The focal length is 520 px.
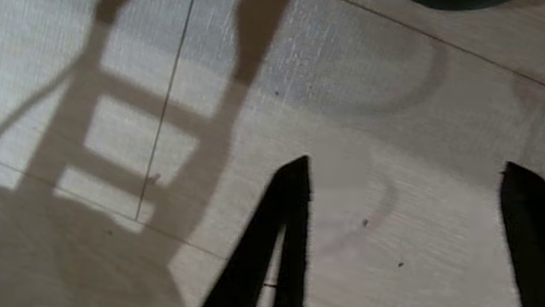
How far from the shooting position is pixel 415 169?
325 millimetres

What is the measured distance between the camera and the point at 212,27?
1.127ft

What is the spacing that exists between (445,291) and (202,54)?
22.7 cm

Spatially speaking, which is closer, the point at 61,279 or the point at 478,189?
the point at 478,189

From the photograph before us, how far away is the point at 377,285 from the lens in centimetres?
35.3

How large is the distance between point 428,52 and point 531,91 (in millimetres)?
66

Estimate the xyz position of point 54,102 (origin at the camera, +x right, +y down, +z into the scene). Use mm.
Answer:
(-147, -34, 392)

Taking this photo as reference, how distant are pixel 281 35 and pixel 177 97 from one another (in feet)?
0.273

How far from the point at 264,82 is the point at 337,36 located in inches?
2.22

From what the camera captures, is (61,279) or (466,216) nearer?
(466,216)

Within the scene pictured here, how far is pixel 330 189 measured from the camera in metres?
0.346

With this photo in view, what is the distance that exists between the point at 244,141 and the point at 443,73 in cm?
13.8

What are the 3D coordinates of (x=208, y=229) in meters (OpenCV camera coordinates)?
(-0.044, 0.055, 0.383)

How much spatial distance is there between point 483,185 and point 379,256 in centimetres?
8.6

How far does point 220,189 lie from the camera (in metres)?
0.371

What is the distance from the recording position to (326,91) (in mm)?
331

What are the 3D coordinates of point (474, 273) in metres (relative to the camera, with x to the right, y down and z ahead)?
(0.137, 0.081, 0.329)

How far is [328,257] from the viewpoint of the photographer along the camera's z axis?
0.359 metres

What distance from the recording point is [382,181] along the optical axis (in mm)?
334

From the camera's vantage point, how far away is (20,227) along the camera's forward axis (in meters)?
0.431
